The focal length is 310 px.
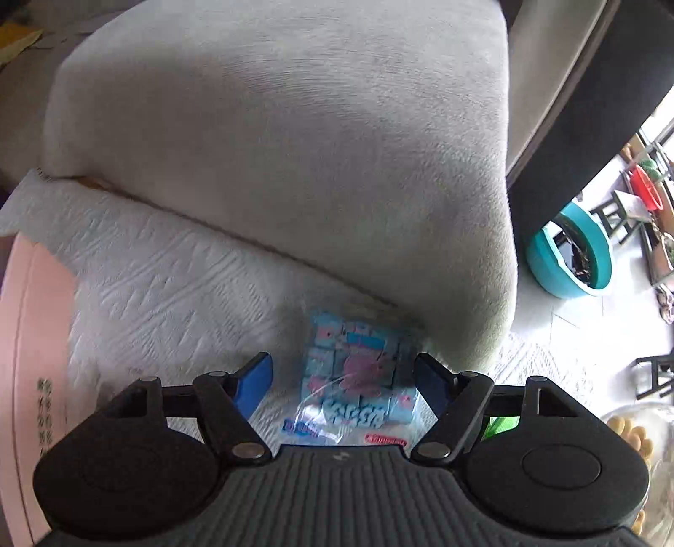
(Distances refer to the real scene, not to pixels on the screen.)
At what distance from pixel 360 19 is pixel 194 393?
0.559ft

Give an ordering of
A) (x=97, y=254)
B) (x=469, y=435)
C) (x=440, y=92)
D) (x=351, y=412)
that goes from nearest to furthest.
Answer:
(x=469, y=435), (x=440, y=92), (x=351, y=412), (x=97, y=254)

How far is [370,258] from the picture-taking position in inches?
6.00

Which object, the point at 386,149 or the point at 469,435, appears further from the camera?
the point at 386,149

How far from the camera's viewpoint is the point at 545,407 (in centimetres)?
7.1

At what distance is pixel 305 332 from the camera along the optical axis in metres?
0.170

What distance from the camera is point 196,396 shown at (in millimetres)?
79

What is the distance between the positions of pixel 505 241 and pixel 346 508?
108 millimetres

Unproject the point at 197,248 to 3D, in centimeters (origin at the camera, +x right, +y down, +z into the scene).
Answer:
(-9.3, -2.3, 19.0)

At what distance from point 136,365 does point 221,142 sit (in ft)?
0.444

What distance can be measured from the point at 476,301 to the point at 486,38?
160mm

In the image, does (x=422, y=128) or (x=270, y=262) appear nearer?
(x=422, y=128)

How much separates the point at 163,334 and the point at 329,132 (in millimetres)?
146

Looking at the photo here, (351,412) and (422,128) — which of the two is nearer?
(422,128)

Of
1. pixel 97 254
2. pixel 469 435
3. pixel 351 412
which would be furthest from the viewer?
pixel 97 254

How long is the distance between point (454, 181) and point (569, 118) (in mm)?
540

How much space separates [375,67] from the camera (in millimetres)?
98

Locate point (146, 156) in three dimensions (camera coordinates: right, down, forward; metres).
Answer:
(-0.119, -0.079, 0.155)

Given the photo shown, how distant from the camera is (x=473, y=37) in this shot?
0.416ft

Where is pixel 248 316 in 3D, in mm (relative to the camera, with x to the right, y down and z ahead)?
(-53, 19, 176)

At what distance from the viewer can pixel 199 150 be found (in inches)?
5.55

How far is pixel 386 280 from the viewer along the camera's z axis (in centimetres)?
16.0

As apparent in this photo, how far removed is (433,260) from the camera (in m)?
0.132
